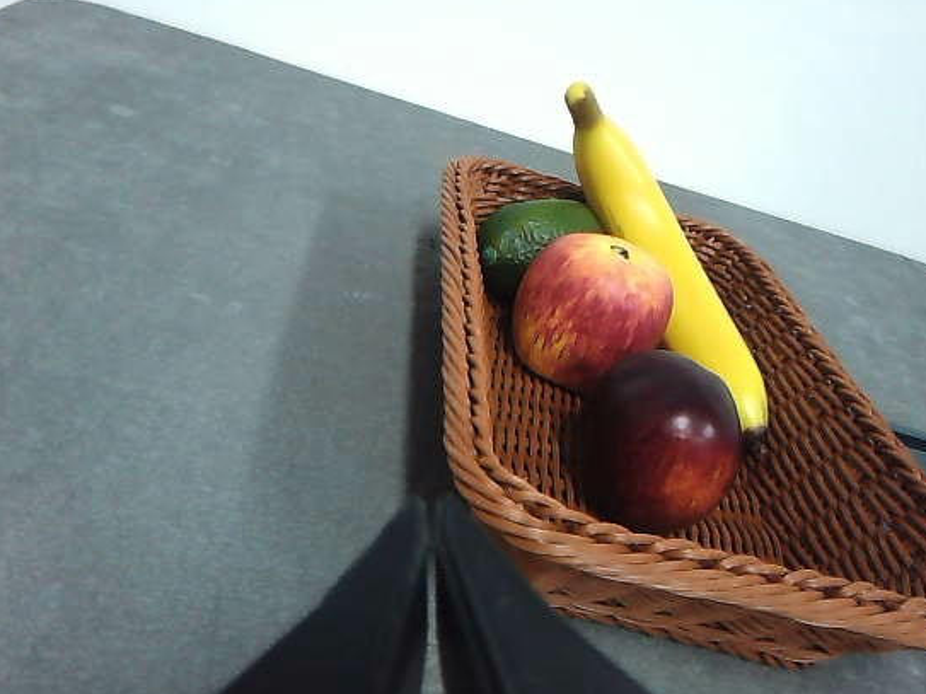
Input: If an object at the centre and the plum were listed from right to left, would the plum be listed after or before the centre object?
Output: before
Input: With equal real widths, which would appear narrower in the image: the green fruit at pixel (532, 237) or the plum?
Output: the green fruit
